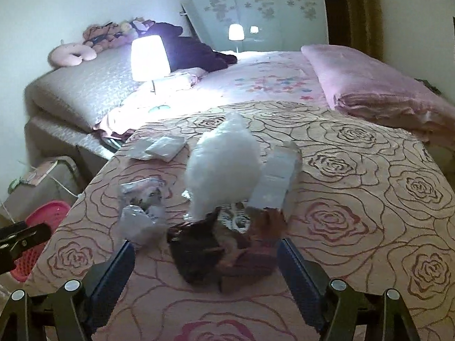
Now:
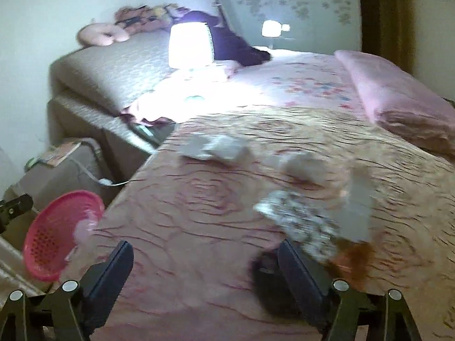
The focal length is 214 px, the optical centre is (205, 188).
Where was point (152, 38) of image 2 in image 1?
[119, 54]
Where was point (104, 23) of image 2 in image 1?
[72, 44]
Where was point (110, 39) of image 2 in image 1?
[79, 59]
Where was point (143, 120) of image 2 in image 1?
[113, 134]
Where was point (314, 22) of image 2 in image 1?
[280, 21]
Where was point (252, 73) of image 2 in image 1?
[216, 78]
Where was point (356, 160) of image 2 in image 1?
[292, 141]
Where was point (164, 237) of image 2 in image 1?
[108, 225]
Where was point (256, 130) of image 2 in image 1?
[198, 128]
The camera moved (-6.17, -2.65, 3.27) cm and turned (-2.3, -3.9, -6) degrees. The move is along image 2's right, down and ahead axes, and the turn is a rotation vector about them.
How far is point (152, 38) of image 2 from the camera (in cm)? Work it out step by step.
Same point in image 1: (119, 54)
Lens distortion: too large to triangulate
Estimated depth ≈ 119.4 cm
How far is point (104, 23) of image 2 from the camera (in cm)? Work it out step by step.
Same point in image 1: (72, 44)
Lens distortion: too large to triangulate
Estimated depth ≈ 97.4 cm
